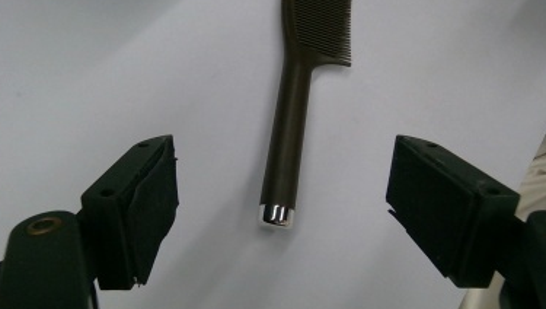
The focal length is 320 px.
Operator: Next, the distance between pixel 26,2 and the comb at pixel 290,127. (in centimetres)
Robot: 18.2
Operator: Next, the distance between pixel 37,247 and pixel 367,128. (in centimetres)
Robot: 18.5
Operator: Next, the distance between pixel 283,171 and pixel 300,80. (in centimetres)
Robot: 5.9
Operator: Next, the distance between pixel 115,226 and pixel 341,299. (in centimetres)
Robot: 14.2
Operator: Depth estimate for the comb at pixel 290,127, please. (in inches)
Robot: 7.0
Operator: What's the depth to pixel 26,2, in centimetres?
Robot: 19.1
